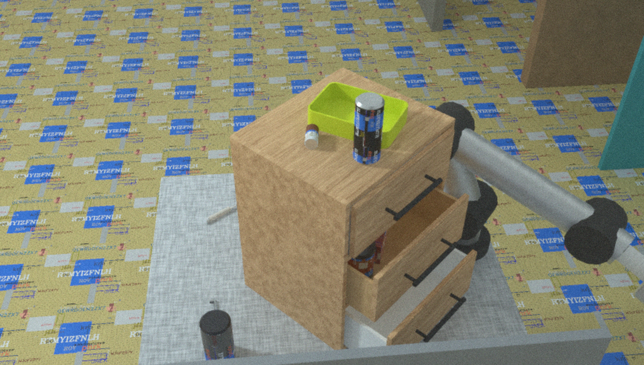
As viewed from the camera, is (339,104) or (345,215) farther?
(339,104)

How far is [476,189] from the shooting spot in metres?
1.62

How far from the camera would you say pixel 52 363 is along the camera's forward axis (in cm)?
242.8

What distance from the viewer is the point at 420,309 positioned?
140.5cm

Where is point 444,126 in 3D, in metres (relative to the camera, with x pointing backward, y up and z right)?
(-1.381, 0.114, 0.251)

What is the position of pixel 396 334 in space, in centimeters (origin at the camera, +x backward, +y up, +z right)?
(-135.7, -30.6, 14.9)

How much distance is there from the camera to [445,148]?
4.597 feet

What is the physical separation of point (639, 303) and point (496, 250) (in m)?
0.58

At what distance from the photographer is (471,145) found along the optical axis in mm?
1535

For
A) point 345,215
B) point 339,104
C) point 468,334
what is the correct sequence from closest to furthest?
point 345,215, point 339,104, point 468,334

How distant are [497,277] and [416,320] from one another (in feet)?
1.13

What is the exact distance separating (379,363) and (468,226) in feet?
1.87

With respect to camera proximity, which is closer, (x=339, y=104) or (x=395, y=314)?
(x=339, y=104)

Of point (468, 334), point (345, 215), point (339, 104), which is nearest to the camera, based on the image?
point (345, 215)

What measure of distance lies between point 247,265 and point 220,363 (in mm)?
470

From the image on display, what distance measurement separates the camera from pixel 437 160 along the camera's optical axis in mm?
1396

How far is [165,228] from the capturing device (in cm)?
178.4

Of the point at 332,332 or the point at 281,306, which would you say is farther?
the point at 281,306

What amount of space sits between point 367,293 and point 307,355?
233 millimetres

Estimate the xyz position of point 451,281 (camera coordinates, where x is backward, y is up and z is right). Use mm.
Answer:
(-1483, -218, 284)

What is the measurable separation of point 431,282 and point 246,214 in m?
0.49

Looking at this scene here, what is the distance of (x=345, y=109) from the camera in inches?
55.87

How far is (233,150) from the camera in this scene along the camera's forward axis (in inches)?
53.73
